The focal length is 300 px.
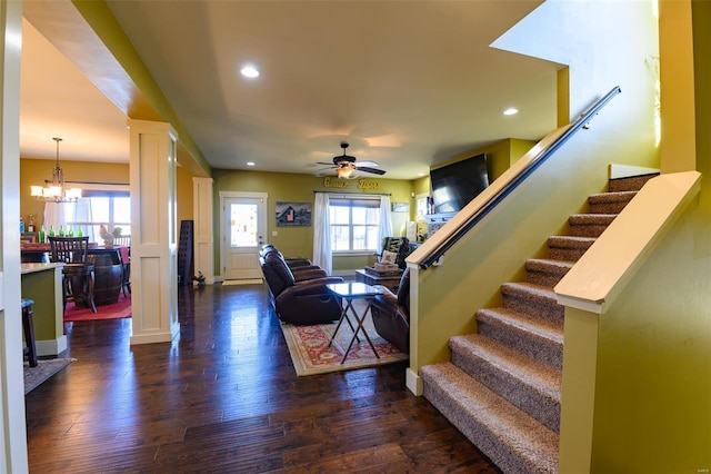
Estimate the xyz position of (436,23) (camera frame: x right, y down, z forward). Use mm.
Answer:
(576, -1522, 2141)

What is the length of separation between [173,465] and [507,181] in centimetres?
275

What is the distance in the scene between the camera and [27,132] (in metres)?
4.57

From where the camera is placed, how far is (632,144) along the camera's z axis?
3.03 m

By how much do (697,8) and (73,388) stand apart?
14.5 feet

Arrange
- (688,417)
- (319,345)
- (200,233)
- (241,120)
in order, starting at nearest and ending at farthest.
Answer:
(688,417)
(319,345)
(241,120)
(200,233)

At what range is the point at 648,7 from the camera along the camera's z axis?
325 centimetres

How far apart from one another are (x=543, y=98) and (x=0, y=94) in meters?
4.26

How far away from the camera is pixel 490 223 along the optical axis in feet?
7.72

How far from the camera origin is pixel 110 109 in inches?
148

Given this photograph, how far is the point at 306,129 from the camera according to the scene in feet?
14.2

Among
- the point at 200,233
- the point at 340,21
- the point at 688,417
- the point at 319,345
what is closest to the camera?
the point at 688,417

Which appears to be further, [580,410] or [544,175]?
[544,175]

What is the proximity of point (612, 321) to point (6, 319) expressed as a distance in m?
2.18

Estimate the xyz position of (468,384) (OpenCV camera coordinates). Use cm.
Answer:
(74, 96, 195)

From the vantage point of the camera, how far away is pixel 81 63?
2.06 meters

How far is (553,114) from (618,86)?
0.89 m

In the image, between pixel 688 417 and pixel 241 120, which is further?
pixel 241 120

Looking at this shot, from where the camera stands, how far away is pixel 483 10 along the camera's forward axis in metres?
2.02

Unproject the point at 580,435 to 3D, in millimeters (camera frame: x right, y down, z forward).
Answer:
(844, 744, 1122)

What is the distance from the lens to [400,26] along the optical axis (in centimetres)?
215

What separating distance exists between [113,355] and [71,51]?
2572mm

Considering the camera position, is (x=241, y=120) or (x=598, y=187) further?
(x=241, y=120)
